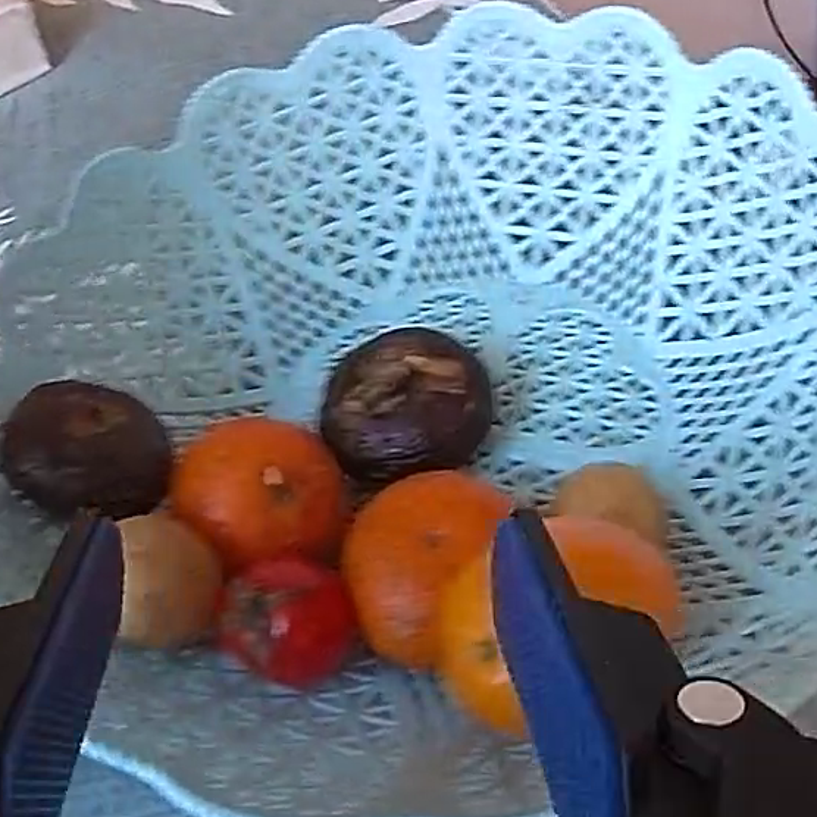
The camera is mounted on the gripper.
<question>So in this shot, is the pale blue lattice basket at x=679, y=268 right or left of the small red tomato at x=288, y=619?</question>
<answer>right</answer>
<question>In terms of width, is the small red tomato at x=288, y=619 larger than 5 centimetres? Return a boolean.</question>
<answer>false</answer>
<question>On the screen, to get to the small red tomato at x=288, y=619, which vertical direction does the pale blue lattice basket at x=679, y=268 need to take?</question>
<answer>down</answer>
